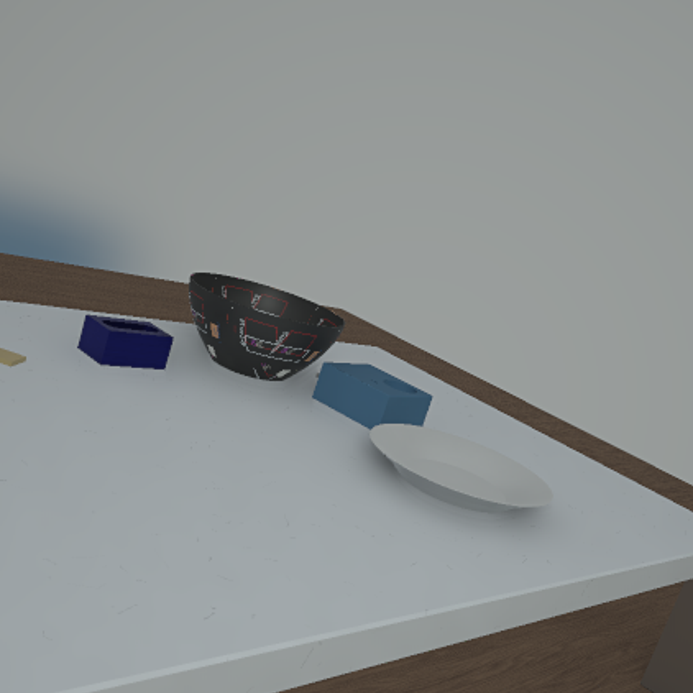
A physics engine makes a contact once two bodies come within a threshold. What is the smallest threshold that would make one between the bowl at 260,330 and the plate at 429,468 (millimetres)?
120mm
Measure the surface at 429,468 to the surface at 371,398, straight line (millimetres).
104mm
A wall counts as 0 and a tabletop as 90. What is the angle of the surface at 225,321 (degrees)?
21°
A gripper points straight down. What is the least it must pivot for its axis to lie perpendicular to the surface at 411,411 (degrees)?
90°
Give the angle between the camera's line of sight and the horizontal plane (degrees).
11°
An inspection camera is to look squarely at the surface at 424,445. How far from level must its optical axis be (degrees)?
61°
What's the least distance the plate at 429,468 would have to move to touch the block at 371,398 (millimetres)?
29mm
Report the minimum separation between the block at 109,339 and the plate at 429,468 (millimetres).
195mm
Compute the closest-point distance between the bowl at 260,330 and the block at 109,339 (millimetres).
48mm
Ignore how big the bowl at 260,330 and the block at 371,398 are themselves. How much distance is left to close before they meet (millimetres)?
12mm
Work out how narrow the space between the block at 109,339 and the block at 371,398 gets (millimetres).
145mm
